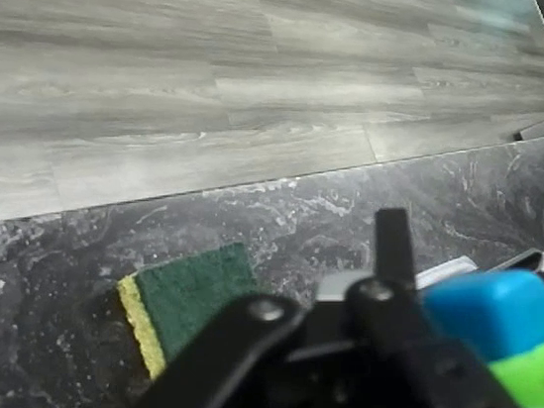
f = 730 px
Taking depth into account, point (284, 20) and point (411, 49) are 0.95 m apart.
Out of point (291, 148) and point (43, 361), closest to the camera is point (43, 361).
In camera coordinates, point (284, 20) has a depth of 2.41 m.
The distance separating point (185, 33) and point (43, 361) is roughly 1.74 m.
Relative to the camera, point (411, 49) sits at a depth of 3.16 m.
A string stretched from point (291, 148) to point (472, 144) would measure 1.43 m.
